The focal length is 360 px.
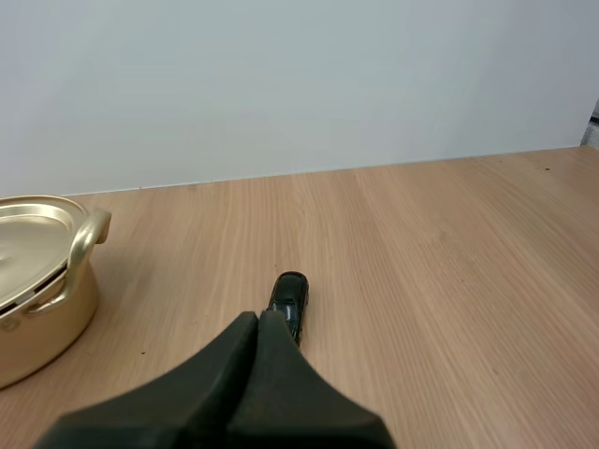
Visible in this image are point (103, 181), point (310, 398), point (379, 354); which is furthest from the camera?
point (103, 181)

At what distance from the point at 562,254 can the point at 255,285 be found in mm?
278

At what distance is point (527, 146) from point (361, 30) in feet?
0.93

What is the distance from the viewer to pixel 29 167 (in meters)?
0.46

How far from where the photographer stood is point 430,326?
26.8cm

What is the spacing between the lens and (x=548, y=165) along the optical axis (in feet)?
1.52

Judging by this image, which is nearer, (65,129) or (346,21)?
(346,21)

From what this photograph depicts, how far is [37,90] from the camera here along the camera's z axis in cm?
40.9

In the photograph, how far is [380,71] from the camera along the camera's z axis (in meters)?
0.42

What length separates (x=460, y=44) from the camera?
415mm

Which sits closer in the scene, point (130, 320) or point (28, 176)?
point (130, 320)

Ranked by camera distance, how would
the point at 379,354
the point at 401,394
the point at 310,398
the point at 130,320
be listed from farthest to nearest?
1. the point at 130,320
2. the point at 379,354
3. the point at 401,394
4. the point at 310,398

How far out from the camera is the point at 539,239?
344mm

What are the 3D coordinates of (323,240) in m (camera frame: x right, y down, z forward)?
(0.021, 0.013, 0.363)

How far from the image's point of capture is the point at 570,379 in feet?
0.75

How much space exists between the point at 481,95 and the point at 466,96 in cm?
1.9

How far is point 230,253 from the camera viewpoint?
35.5 centimetres

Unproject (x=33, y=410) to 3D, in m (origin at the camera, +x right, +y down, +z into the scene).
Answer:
(-0.174, 0.118, 0.233)

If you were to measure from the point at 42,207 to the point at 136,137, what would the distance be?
174 millimetres

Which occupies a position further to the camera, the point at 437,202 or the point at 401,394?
the point at 437,202

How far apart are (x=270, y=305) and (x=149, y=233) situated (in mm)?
194

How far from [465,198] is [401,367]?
0.797 ft

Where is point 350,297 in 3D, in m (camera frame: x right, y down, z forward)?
(0.040, 0.057, 0.296)
